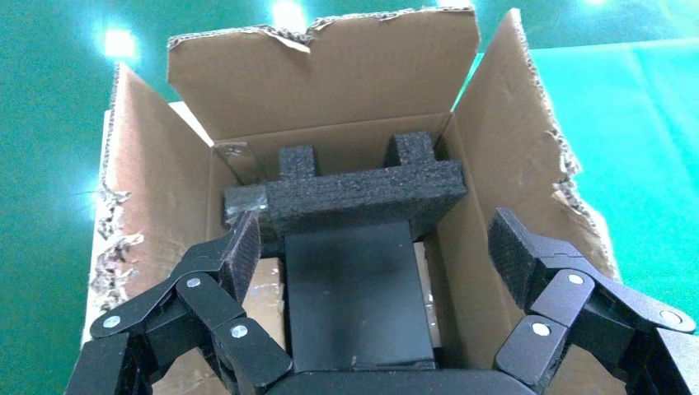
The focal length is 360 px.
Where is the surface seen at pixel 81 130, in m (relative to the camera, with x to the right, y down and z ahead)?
(-0.349, -0.093, 0.460)

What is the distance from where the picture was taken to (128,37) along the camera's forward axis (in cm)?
49.7

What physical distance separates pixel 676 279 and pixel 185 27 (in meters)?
0.697

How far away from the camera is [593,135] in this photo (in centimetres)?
45.2

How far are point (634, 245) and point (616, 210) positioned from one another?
0.146ft

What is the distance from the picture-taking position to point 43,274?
41.2 centimetres

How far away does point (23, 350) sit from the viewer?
1.285 feet

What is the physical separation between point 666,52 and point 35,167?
83.8cm

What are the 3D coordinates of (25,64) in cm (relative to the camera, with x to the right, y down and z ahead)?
(-44.4, -18.8, 48.8)

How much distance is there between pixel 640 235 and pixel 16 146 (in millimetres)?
780

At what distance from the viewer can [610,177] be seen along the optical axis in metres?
0.438

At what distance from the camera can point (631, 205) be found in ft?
1.408

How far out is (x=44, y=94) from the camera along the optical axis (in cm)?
47.5

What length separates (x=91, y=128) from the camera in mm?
460

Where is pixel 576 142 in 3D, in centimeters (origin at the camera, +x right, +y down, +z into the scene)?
(28.6, -7.5, 45.0)

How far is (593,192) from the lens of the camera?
43.4cm

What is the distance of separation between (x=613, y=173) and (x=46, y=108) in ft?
2.405

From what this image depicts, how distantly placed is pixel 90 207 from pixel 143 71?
195 millimetres
